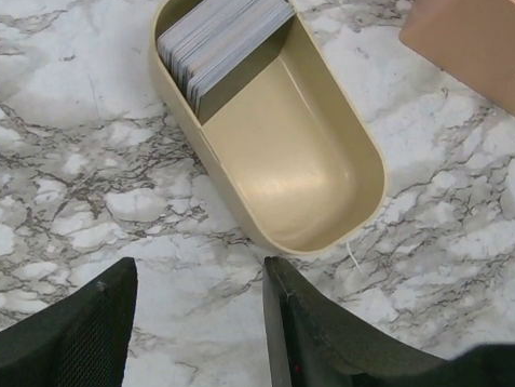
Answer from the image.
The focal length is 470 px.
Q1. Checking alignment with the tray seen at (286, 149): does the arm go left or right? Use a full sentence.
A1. The tray seen at (286, 149) is positioned to the gripper's right.

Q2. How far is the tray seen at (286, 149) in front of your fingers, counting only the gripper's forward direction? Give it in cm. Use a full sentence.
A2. In the gripper's forward direction, the gap from the tips to the tray seen at (286, 149) measures 16.9 centimeters.

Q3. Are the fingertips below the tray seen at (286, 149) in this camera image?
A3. Yes.

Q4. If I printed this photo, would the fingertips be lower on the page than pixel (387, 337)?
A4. No.

